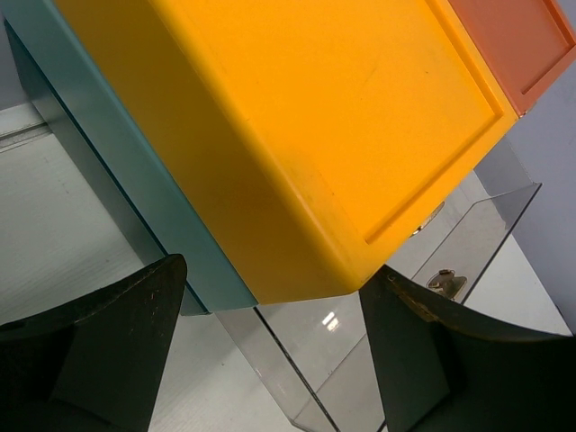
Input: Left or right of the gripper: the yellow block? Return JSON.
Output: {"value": "right"}
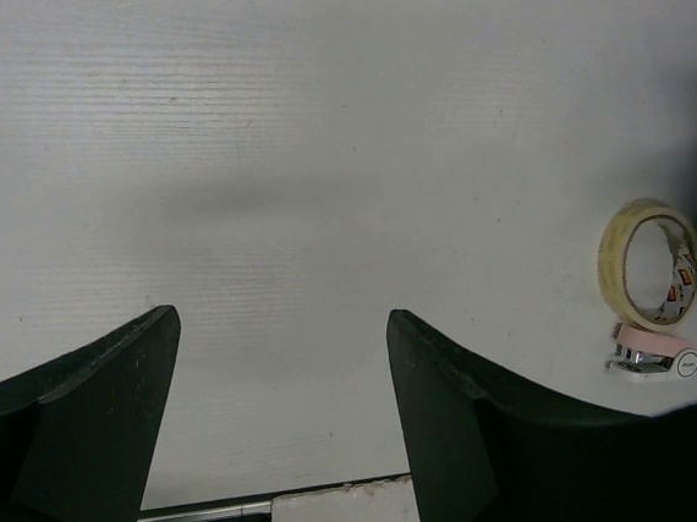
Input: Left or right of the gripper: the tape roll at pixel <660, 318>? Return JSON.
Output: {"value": "right"}
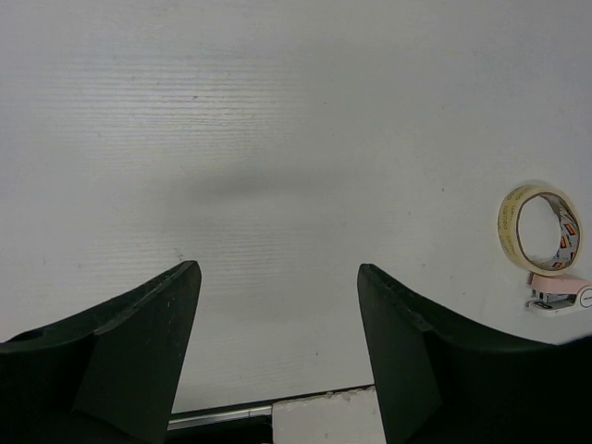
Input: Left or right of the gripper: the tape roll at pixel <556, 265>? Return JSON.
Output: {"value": "right"}
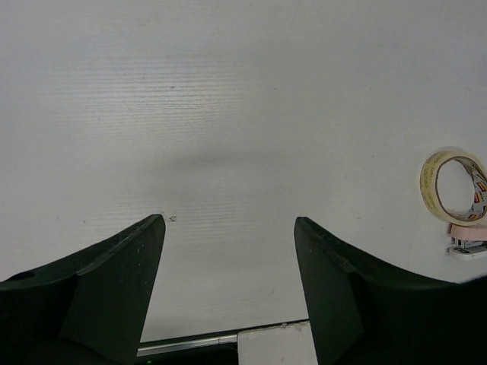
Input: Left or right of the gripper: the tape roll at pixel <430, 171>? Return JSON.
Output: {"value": "right"}
